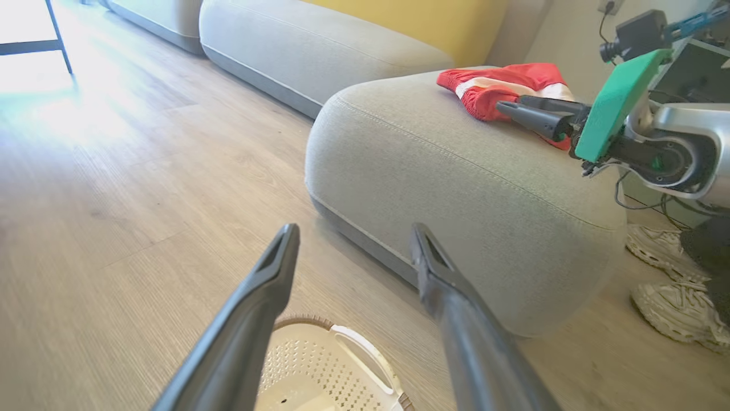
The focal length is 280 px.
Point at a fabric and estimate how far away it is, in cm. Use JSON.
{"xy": [412, 163], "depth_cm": 46.0}
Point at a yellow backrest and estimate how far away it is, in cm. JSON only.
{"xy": [454, 24], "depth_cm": 119.0}
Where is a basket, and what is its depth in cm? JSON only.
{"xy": [328, 373], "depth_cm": 40.0}
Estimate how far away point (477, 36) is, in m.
1.201
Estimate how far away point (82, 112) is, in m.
0.882
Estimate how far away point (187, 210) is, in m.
0.670
